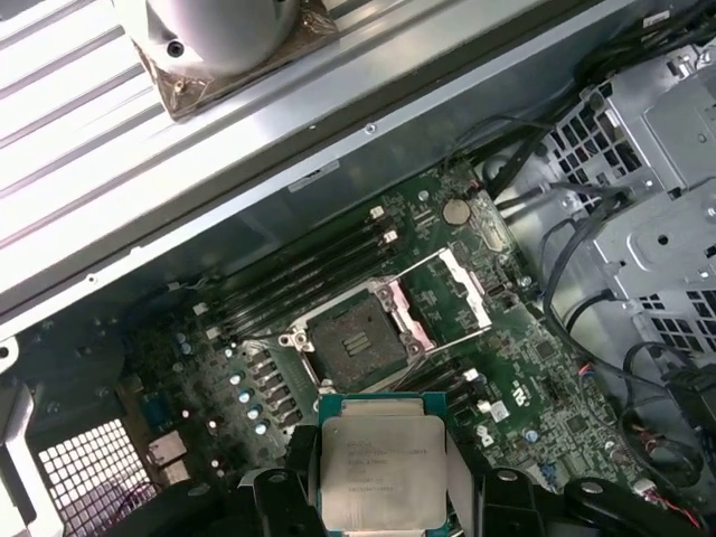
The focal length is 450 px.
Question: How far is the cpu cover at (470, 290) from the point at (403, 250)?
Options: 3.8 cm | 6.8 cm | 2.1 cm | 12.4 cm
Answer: 6.8 cm

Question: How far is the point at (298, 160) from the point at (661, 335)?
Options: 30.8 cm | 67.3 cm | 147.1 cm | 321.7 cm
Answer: 30.8 cm

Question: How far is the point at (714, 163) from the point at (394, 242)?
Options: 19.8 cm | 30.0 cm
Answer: 19.8 cm

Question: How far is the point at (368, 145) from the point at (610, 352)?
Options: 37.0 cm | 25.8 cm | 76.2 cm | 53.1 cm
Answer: 25.8 cm

